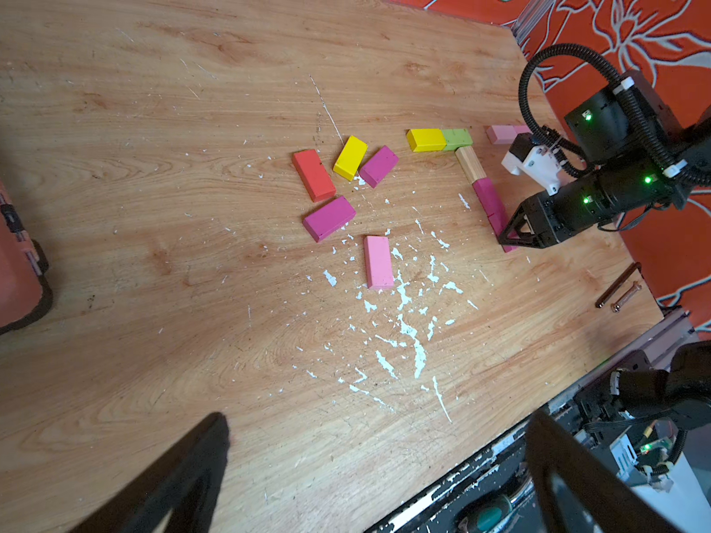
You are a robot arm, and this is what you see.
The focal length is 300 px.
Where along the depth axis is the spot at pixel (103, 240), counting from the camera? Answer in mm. The spot at pixel (103, 240) sits about 290 mm away.
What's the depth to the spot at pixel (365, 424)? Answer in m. Close to 0.310 m.
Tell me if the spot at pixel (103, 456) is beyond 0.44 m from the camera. no
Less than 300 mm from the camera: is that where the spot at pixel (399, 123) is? no
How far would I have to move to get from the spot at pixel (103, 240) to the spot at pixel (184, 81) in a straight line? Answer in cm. My estimate is 20.1 cm.
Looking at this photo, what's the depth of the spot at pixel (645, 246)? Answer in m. About 0.597 m from the camera.
